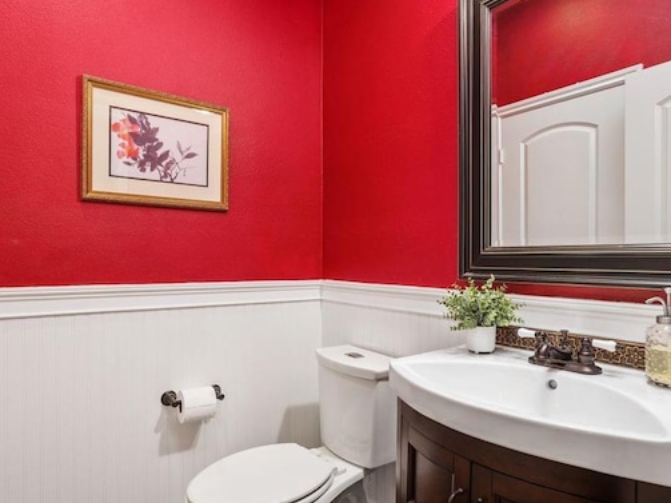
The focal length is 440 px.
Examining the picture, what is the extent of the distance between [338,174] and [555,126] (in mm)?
993

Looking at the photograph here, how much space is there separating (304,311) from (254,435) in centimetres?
58

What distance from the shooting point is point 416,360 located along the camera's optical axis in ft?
3.91

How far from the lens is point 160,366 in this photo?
1666 mm

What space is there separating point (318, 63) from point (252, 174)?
67cm

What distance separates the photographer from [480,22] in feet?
4.65

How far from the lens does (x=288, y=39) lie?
204 centimetres

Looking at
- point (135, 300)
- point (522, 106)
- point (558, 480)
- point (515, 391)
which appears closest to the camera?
point (558, 480)

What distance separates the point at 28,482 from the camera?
4.64 feet

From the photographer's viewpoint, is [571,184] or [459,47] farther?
[459,47]

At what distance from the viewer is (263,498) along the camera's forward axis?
4.14ft

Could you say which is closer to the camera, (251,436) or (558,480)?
(558,480)

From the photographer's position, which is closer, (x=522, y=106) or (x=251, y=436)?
(x=522, y=106)

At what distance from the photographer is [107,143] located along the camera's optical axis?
1.57 metres

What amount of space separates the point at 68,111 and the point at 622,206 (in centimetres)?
172

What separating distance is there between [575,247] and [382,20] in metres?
1.21

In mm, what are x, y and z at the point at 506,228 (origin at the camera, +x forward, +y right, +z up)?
(1370, 533, 70)

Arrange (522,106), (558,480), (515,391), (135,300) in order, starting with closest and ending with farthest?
(558,480), (515,391), (522,106), (135,300)

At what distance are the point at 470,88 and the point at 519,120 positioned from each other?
0.65ft

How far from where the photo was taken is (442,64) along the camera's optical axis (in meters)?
1.56

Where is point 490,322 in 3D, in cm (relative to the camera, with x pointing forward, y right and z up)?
(126, 45, -20)

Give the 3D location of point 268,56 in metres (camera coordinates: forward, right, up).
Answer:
(1.97, -0.29, 0.86)

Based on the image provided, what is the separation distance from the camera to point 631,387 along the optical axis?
93 centimetres
